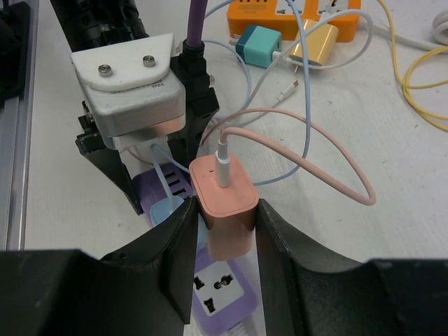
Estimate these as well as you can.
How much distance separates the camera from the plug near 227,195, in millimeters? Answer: 133
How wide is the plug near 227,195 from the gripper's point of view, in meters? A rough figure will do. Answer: 0.03
